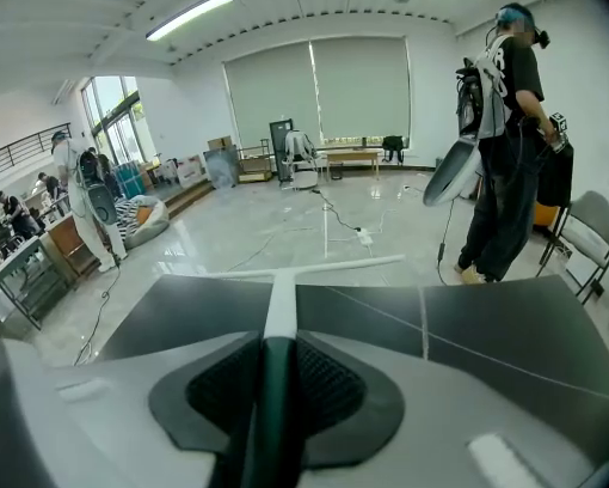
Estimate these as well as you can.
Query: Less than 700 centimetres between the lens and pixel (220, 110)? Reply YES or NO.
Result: YES.
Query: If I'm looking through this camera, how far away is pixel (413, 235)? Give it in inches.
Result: 63.9 inches.
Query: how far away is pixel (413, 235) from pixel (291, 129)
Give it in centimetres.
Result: 261.7 centimetres.
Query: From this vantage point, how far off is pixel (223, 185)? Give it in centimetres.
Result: 360.7 centimetres.
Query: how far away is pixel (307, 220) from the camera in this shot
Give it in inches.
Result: 78.5 inches.
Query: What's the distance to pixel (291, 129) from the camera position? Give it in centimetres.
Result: 288.1 centimetres.
